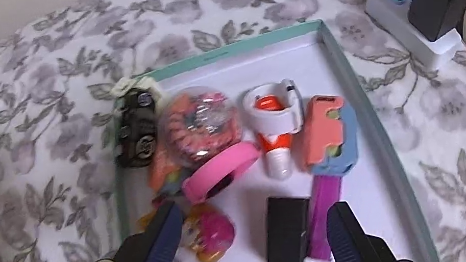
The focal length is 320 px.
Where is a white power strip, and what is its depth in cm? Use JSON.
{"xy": [388, 0], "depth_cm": 30.8}
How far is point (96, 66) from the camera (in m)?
0.372
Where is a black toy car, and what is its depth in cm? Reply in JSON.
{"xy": [139, 120], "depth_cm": 26.3}
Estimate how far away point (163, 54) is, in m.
0.361
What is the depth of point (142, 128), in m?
0.263
